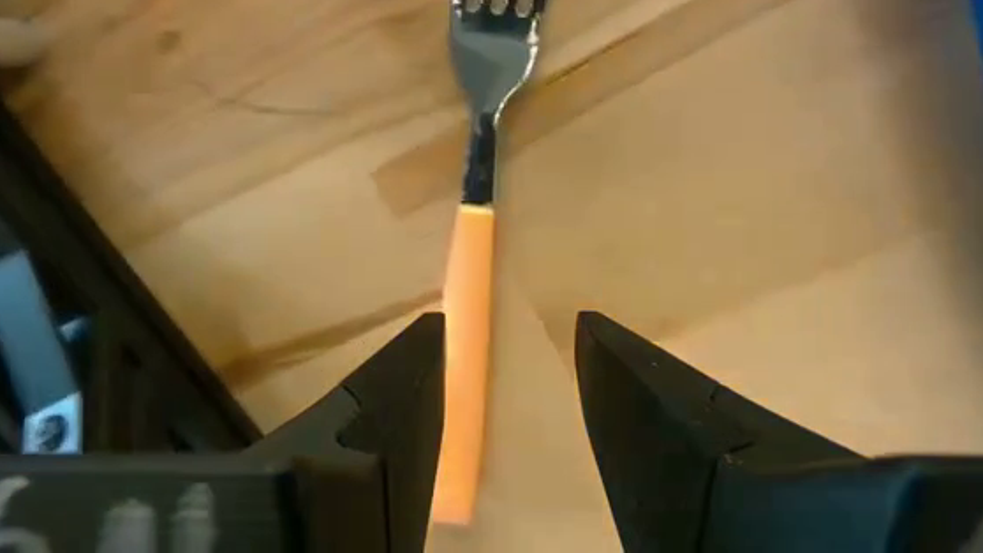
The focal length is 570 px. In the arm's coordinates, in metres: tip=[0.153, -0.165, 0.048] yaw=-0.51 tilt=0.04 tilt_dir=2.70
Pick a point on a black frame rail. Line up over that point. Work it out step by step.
Black frame rail: at (22, 272)
Spot straight below the gripper: (508, 228)
Error right in the image ≈ -0.135 m
Error up in the image ≈ -0.005 m
Image right, in the arm's axes = (cos(yaw), sin(yaw)) = (cos(-0.51), sin(-0.51)) = (0.873, -0.488)
Image up, in the arm's axes = (-sin(yaw), cos(yaw)) = (0.488, 0.873)
Move = error right * image right + error up * image up = -0.135 * (0.873, -0.488) + (-0.005) * (0.488, 0.873) = (-0.120, 0.062) m
Target = tip + move = (0.153, -0.165) + (-0.120, 0.062) = (0.033, -0.103) m
Length of the move = sqrt((-0.120)^2 + 0.062^2) = 0.135 m
Lined up before the move (within 0.02 m)? 0.135 >= 0.02, so no
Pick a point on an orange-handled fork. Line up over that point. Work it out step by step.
Orange-handled fork: at (474, 184)
Spot straight below the gripper: (508, 228)
Error right in the image ≈ -0.010 m
Error up in the image ≈ 0.016 m
Image right, in the arm's axes = (cos(yaw), sin(yaw)) = (cos(-0.51), sin(-0.51)) = (0.873, -0.488)
Image up, in the arm's axes = (-sin(yaw), cos(yaw)) = (0.488, 0.873)
Move = error right * image right + error up * image up = -0.010 * (0.873, -0.488) + 0.016 * (0.488, 0.873) = (-0.001, 0.019) m
Target = tip + move = (0.153, -0.165) + (-0.001, 0.019) = (0.152, -0.146) m
Length of the move = sqrt((-0.001)^2 + 0.019^2) = 0.019 m
Lined up before the move (within 0.02 m)? 0.019 < 0.02, so yes
